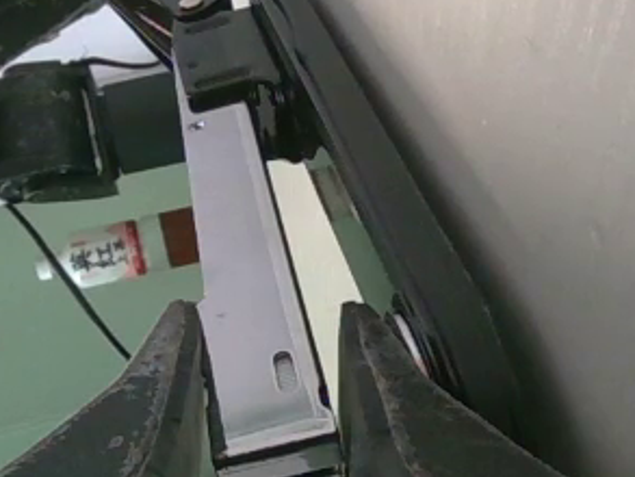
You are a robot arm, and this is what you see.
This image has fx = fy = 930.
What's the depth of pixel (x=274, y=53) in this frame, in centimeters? 21.5 centimeters
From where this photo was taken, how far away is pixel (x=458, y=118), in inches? 5.3 inches
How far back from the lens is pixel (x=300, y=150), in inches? 8.3 inches
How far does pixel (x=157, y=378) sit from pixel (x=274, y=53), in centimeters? 12.4 centimeters
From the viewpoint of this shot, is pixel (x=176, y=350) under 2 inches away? no
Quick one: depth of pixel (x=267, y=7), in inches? 8.6 inches
